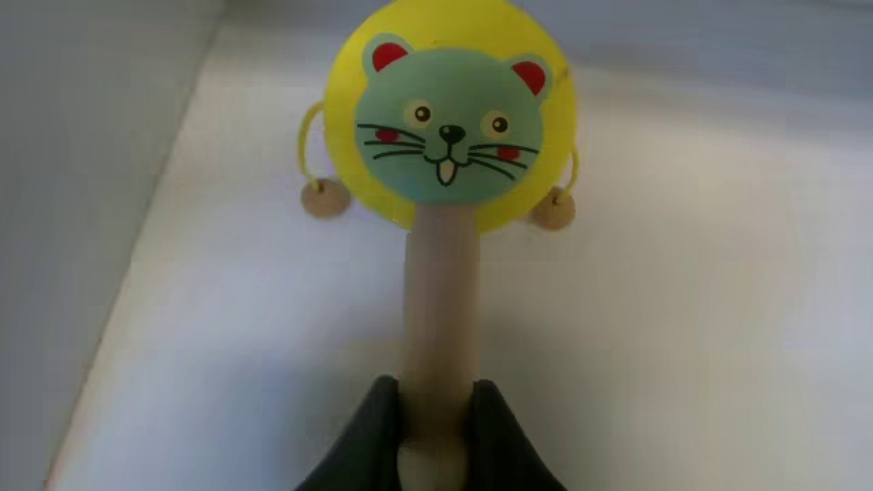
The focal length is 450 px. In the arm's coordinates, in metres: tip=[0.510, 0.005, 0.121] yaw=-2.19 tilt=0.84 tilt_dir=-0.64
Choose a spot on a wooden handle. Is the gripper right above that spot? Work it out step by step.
Wooden handle: at (439, 307)
Where the gripper would land: (435, 386)
Offset right in the picture: about 0.000 m
Offset up in the picture: about 0.015 m
Picture right, in the arm's axes = (cos(yaw), sin(yaw)) = (cos(-2.19), sin(-2.19)) = (-0.580, -0.814)
Picture up, in the arm's axes = (-sin(yaw), cos(yaw)) = (0.814, -0.580)
Move = offset right * picture right + offset up * picture up = 0.000 * (-0.580, -0.814) + 0.015 * (0.814, -0.580) = (0.012, -0.009) m
Target = tip + move = (0.510, 0.005) + (0.012, -0.009) = (0.522, -0.004) m
Length of the move = sqrt(0.012^2 + (-0.009)^2) = 0.015 m
Lined up (within 0.02 m)? 0.015 < 0.02, so yes
